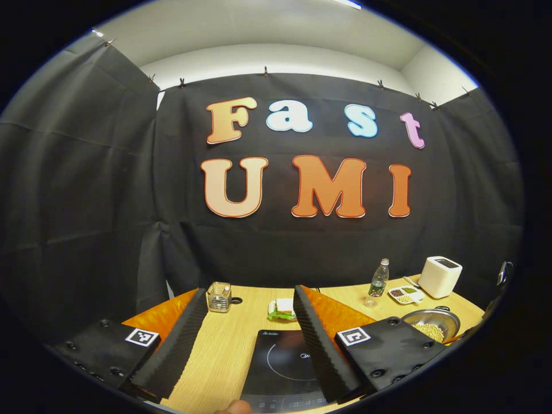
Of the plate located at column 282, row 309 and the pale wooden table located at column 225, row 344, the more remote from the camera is the plate.
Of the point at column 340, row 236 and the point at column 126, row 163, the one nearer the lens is the point at column 126, row 163.
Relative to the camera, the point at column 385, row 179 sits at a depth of 80.8 cm.
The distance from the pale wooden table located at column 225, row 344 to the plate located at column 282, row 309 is 22.7 cm.
